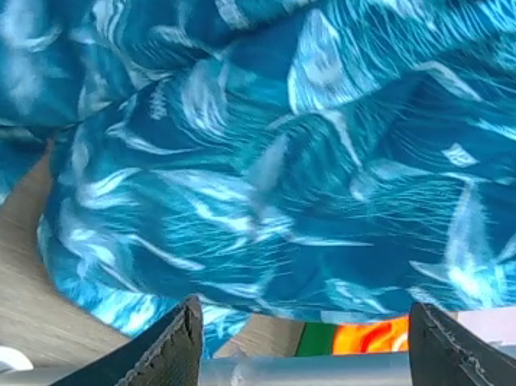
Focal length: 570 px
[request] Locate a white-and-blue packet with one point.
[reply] The camera can't see the white-and-blue packet from here.
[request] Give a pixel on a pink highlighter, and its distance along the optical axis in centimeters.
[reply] I can't find the pink highlighter in this picture.
